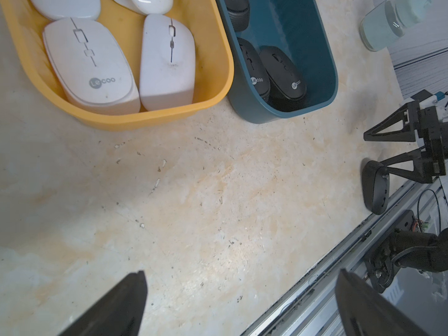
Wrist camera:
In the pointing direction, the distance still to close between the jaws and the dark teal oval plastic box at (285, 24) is 32.4 cm.
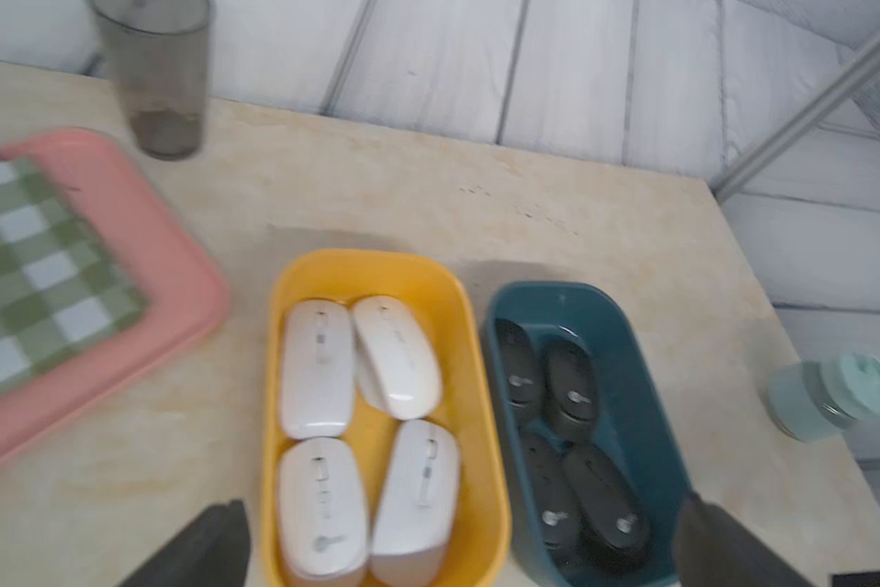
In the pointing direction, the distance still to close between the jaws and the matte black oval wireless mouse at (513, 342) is 29.9 cm.
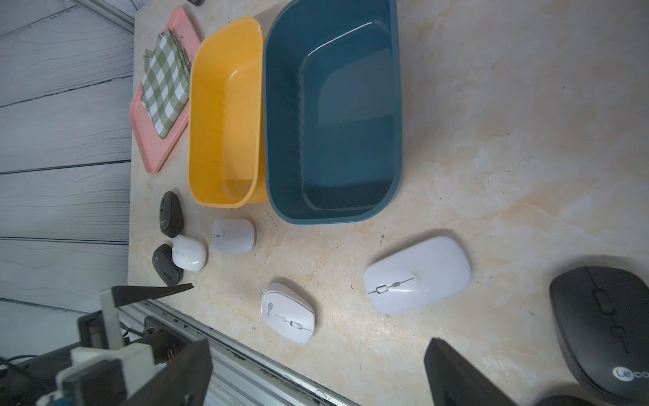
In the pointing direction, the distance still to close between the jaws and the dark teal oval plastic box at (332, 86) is 28.0 cm.
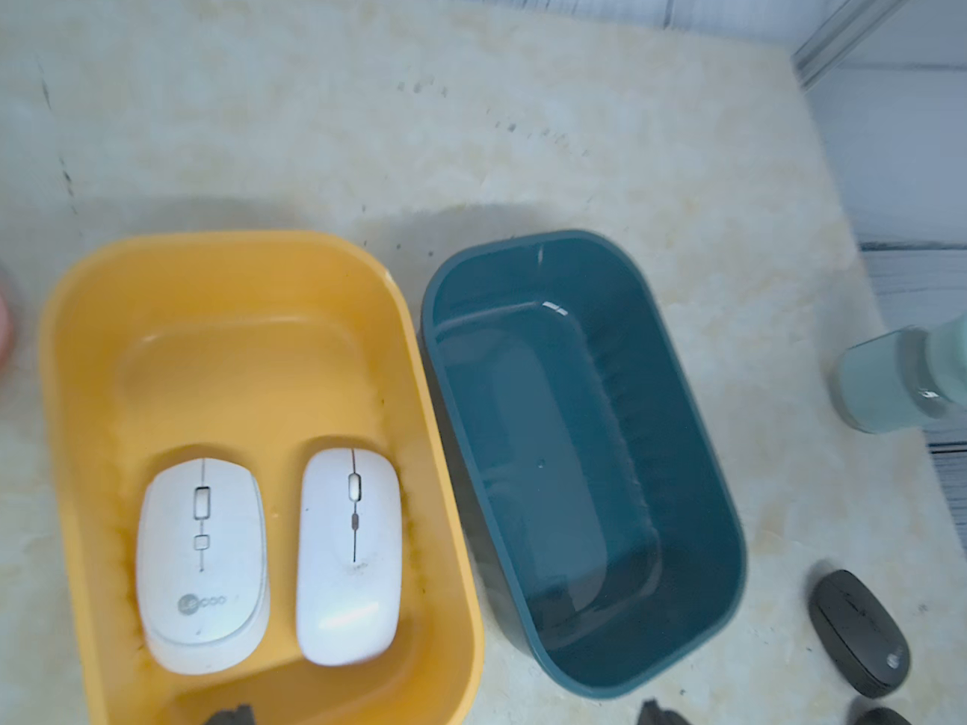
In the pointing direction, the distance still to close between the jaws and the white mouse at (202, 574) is 12.0 cm.
